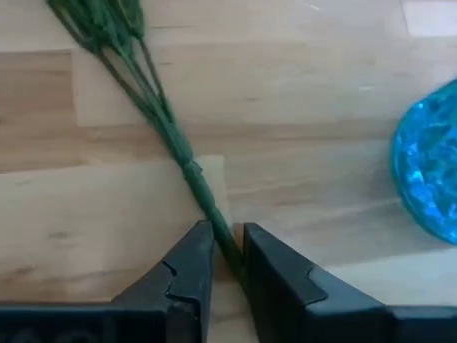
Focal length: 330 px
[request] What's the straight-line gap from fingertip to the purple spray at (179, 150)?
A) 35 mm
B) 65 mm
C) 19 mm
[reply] A) 35 mm
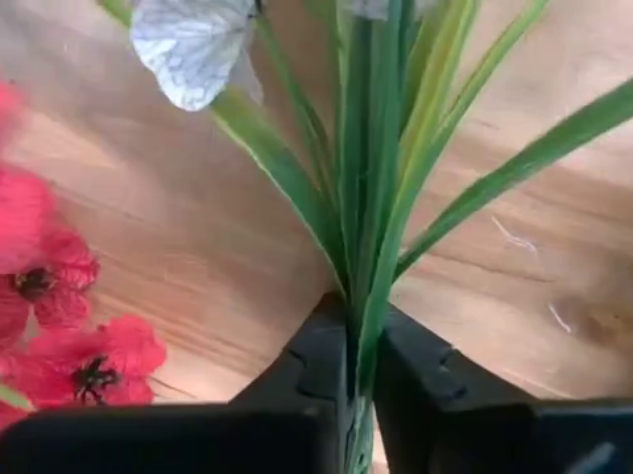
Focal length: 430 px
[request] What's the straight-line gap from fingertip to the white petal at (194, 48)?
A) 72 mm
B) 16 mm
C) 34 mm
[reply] A) 72 mm
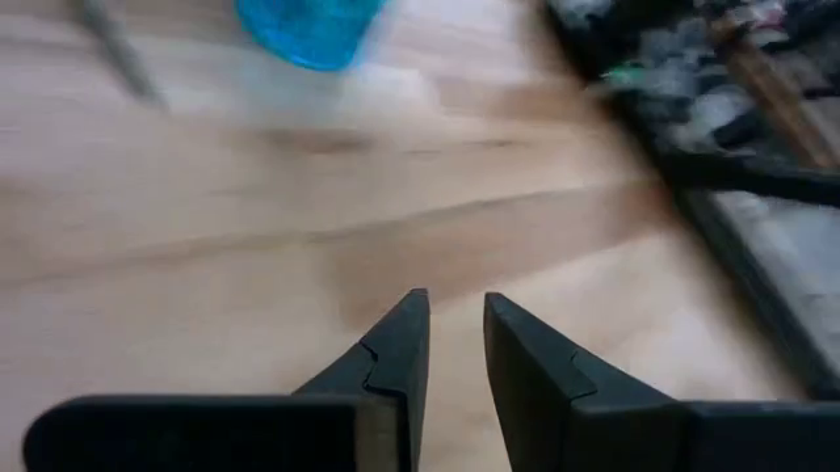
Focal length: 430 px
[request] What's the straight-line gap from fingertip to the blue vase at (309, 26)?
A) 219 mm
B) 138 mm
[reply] B) 138 mm
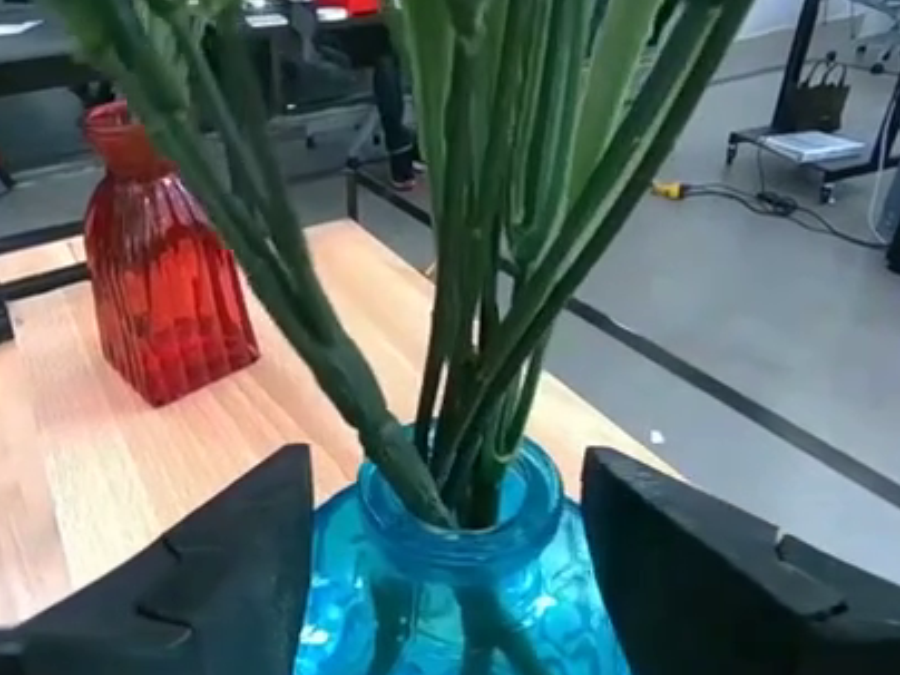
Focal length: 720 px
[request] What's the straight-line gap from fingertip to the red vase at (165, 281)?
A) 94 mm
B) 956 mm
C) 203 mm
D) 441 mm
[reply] C) 203 mm
